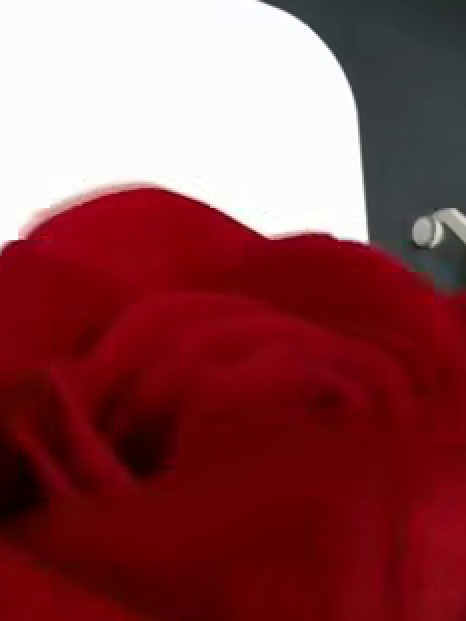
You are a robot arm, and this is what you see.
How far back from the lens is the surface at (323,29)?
5.1 ft.
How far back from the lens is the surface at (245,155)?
1.3 ft.
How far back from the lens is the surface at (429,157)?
5.5 ft.
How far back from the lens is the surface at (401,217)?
5.2 ft.
